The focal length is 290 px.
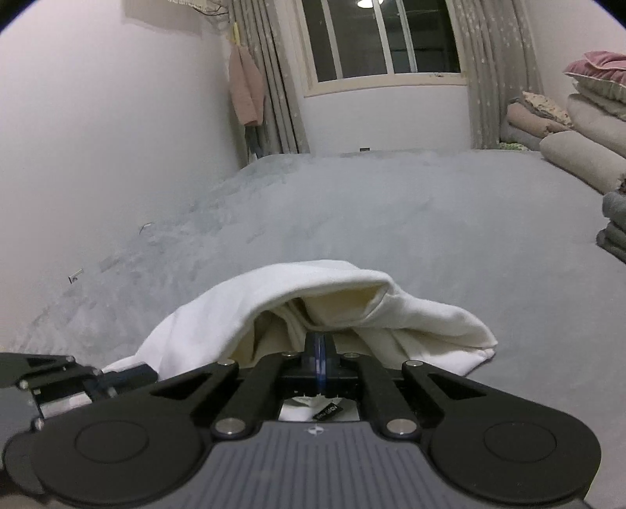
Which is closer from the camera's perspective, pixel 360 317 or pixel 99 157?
pixel 360 317

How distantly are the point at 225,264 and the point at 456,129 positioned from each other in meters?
2.36

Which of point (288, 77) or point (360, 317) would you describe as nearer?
point (360, 317)

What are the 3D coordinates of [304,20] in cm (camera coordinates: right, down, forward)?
(-9.7, -225.0, 189.1)

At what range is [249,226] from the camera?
0.61 metres

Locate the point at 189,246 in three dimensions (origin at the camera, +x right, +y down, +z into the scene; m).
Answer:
(-0.261, -0.054, 0.567)

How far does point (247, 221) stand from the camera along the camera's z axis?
64.4cm

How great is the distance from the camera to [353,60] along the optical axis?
2.07m

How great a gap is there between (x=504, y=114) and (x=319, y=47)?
169.3 cm

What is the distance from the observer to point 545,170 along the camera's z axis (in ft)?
2.46

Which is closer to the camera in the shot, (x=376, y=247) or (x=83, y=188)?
(x=376, y=247)

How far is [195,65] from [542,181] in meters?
2.36

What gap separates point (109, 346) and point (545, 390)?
1.589ft

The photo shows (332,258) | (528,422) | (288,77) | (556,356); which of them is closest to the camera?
(528,422)

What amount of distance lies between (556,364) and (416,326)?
0.16m

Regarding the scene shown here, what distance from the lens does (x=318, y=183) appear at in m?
0.86

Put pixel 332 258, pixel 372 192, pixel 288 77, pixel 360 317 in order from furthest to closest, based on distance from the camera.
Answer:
1. pixel 288 77
2. pixel 372 192
3. pixel 332 258
4. pixel 360 317

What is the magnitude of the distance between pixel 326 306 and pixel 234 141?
2624 mm

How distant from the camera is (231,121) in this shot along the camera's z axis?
231.2 cm

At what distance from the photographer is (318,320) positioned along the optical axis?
6.35 inches

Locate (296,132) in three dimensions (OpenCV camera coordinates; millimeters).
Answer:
(-161, -1180, 2276)

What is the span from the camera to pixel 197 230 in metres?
0.65

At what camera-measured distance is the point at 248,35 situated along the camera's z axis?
1809mm
